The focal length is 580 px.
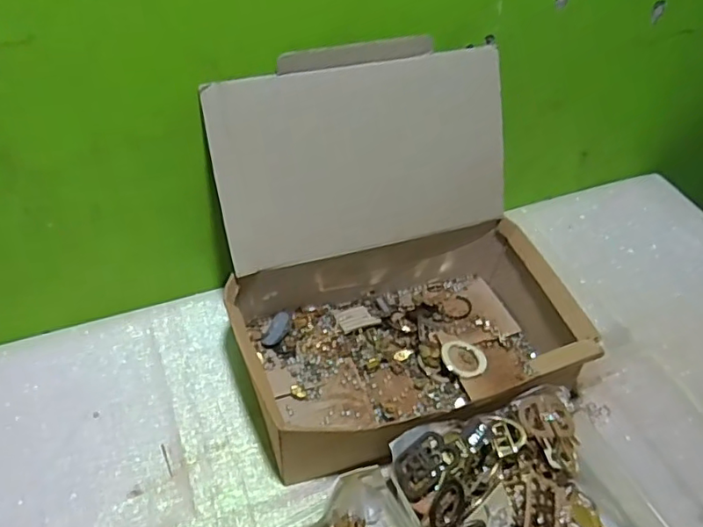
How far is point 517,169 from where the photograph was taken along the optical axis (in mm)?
843

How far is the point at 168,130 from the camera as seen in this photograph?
562 mm

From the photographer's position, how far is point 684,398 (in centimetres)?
63.9

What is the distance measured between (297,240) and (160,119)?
0.588 feet

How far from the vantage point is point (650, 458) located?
1.931 feet

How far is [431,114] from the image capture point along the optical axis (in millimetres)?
615

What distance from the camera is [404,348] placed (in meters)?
0.66

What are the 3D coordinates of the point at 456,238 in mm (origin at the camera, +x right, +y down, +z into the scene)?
(122, -29, 678)

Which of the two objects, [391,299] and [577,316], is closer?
[577,316]

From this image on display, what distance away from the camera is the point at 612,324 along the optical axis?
0.71 meters

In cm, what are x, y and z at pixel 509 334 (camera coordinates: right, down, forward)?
(18.2, 8.2, 67.4)

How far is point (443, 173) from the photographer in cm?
64.2

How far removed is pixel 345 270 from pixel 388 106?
18.7cm

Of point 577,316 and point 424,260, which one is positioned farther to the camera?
point 424,260

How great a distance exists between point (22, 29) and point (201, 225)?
257 mm

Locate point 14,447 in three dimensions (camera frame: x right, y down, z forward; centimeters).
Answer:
(-33.5, 18.3, 57.0)

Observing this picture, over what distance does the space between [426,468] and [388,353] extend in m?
0.18

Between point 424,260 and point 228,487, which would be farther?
point 424,260

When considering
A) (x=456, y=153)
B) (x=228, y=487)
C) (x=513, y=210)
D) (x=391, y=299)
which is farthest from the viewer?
(x=513, y=210)

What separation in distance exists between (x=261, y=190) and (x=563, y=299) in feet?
1.06

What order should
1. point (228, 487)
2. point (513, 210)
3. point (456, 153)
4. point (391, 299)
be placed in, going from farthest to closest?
point (513, 210), point (391, 299), point (456, 153), point (228, 487)

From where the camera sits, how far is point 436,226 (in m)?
0.66

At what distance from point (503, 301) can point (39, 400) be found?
1.754ft
